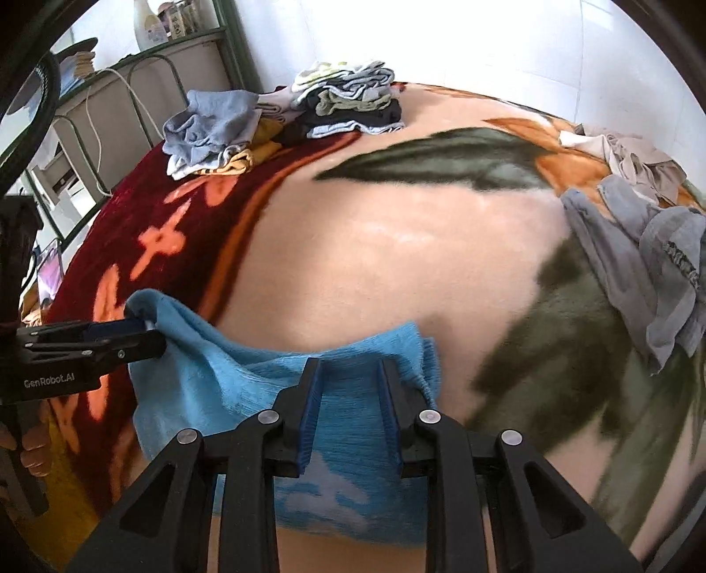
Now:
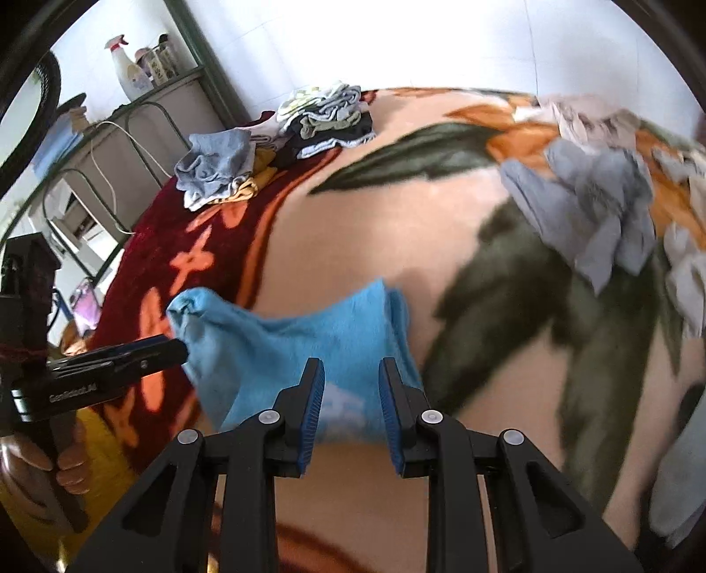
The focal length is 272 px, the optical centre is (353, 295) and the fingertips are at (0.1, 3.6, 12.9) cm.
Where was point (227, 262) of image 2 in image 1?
[199, 249]
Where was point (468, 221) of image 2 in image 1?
[526, 254]
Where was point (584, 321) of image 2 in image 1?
[634, 406]
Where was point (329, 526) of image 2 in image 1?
out of view
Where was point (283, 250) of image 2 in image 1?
[271, 247]
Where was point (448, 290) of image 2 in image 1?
[498, 350]
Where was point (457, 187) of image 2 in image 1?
[511, 206]
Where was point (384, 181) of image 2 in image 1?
[415, 180]
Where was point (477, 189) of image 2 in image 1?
[535, 214]
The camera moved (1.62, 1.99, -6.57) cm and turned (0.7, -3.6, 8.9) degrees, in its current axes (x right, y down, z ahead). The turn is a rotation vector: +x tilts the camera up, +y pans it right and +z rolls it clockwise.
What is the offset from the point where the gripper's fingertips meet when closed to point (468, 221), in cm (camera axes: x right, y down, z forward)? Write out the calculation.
Same point in image 1: (526, 254)
Lens distortion: too large to triangulate
Estimated depth ≈ 19.8 cm
Right of the camera ≈ 9.3 cm
Down from the camera ≈ -5.9 cm
Offset = (right, down, depth) - fingertips = (9.3, -5.9, 19.8) - (0.1, 3.6, 12.9) = (9.2, -9.5, 6.9) cm
Between the fingers? no
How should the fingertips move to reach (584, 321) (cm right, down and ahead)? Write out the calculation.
Same point in image 1: (634, 406)
Lens distortion: too large to triangulate
Estimated depth ≈ 13.3 cm
Right of the camera ≈ 15.6 cm
Down from the camera ≈ 1.8 cm
Offset = (right, down, depth) - fingertips = (15.6, 1.8, 13.3) - (0.1, 3.6, 12.9) = (15.5, -1.8, 0.4) cm
Between the fingers? no
